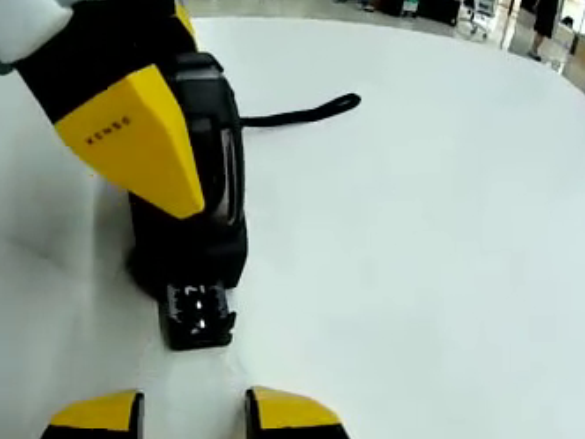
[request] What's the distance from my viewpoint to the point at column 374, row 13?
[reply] 376.4cm
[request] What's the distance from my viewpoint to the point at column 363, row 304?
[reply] 16.5cm
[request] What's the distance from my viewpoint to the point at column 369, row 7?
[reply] 395.8cm
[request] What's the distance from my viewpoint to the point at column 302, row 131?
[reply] 25.8cm
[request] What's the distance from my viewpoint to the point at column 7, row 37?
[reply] 5.3cm
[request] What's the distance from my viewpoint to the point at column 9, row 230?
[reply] 15.5cm
